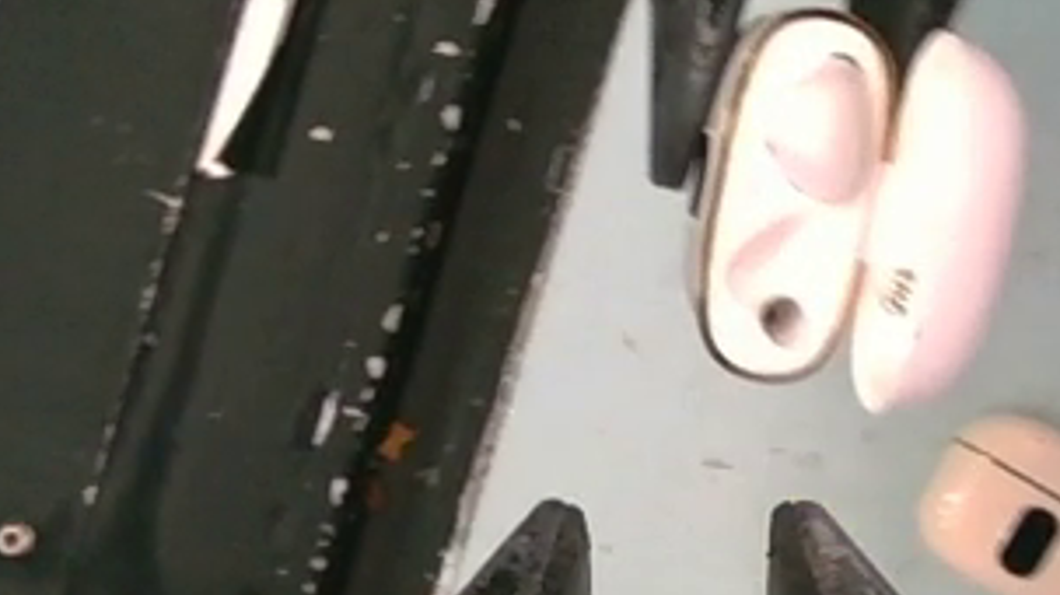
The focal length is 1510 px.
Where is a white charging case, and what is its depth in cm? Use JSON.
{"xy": [869, 159], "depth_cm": 21.0}
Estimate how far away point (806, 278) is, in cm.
21.5
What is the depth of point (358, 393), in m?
0.39
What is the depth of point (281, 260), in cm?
38.6
